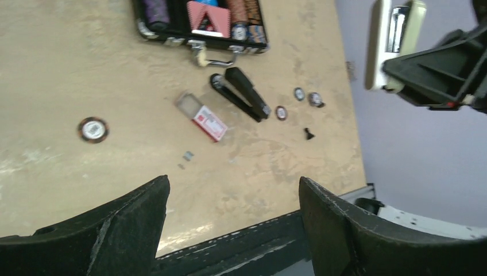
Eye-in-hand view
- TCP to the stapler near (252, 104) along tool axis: 327 millimetres.
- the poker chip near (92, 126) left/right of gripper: Left.
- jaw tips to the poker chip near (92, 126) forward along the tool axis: 177 millimetres.
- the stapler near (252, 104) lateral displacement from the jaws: Right 21 millimetres.
